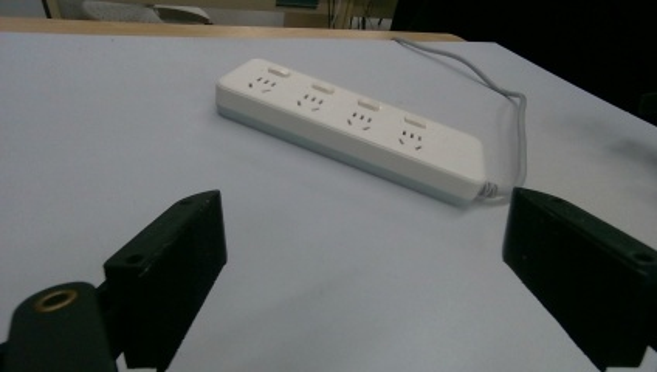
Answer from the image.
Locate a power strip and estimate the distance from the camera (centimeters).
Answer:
(349, 129), 25.1 cm
